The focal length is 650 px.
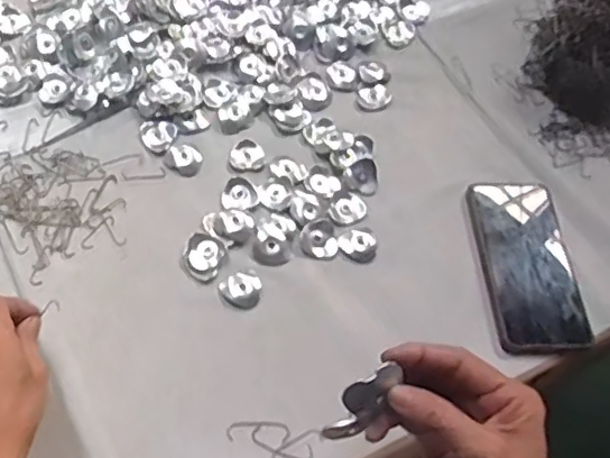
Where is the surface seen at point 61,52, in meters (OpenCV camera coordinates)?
(-0.256, -0.186, 0.665)

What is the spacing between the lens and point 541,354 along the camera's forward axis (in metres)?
0.592

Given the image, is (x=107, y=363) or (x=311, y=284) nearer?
(x=107, y=363)

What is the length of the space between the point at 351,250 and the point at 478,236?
12.6cm

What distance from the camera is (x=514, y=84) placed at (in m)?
0.772

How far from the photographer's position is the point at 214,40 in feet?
2.341

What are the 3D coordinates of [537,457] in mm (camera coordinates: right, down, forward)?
(118, 118, 356)

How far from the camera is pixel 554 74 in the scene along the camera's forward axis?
762 mm

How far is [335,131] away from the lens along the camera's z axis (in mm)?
683

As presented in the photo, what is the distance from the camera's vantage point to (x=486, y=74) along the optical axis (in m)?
0.771

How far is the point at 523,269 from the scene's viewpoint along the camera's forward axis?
2.080 feet

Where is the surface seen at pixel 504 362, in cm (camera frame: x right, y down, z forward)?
(16.8, 11.5, 59.4)

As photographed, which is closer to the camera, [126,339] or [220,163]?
[126,339]

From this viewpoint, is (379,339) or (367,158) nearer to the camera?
(379,339)

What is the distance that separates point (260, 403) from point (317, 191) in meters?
0.217

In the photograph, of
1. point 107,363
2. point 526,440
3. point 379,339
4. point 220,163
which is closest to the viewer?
point 526,440

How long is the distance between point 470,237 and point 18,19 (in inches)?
20.75

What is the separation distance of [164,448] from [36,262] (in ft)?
0.665

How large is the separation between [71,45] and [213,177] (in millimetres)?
214

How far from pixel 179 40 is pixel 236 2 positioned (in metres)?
0.091

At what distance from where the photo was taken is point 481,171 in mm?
693

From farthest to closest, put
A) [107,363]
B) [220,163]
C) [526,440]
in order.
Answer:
[220,163] > [107,363] > [526,440]

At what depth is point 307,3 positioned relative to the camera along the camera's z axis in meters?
0.764
